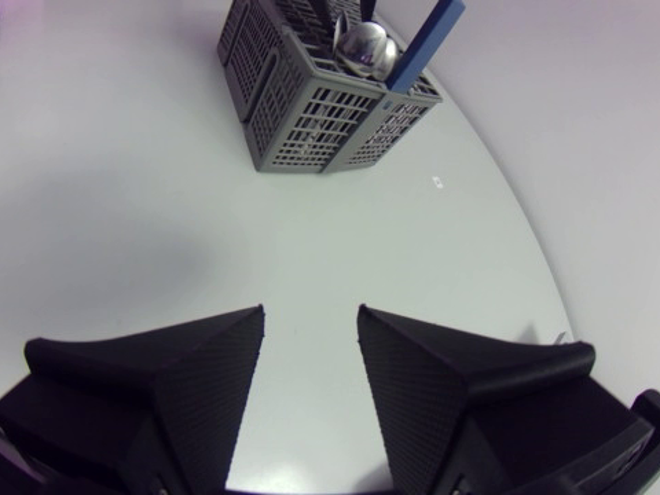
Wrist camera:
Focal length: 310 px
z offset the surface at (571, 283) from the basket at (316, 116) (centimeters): 27.5
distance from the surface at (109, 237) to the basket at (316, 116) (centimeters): 17.8
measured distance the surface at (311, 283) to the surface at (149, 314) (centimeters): 12.7
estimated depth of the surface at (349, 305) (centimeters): 25.9
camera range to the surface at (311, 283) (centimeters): 25.0
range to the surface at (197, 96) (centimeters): 27.2
